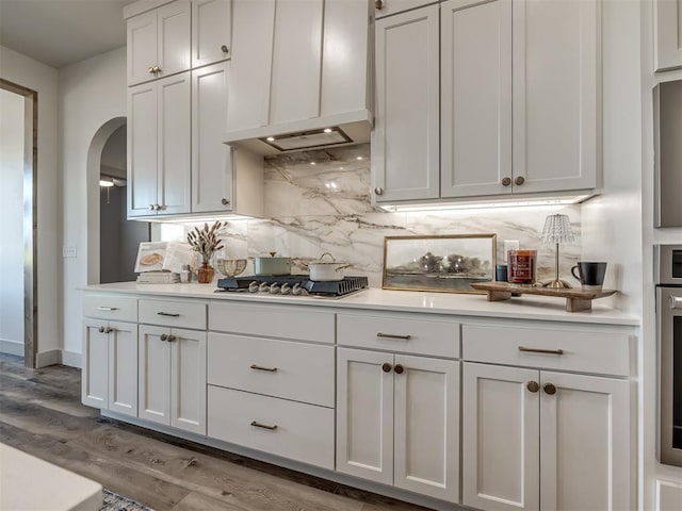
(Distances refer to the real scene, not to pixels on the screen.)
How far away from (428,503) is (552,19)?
7.48 feet

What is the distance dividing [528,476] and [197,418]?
1690mm

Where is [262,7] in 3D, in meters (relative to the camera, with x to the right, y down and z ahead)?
(-0.48, -1.53, 2.16)

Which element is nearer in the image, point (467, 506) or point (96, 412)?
point (467, 506)

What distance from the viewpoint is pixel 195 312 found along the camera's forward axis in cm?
203

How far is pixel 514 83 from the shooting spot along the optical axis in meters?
1.67

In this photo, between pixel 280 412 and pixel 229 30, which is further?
pixel 229 30

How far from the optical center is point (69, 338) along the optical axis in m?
3.57

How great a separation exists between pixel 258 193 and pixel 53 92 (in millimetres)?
2787

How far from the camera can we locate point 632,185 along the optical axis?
49.4 inches

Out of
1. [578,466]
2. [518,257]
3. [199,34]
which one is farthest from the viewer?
[199,34]

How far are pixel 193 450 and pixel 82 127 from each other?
3248 mm

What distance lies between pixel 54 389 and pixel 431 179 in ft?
11.5

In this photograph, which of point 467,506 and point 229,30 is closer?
point 467,506

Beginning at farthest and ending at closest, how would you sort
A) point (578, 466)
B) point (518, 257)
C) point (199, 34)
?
1. point (199, 34)
2. point (518, 257)
3. point (578, 466)

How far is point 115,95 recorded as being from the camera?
128 inches

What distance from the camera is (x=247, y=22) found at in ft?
7.23

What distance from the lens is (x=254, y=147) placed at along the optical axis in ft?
7.92

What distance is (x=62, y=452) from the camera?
2.05 meters

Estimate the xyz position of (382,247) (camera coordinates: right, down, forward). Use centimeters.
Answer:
(27, -5, 231)

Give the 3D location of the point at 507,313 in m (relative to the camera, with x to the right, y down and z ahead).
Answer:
(0.66, 0.23, 1.39)

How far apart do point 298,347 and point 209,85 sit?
6.10 feet

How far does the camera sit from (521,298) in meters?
1.79
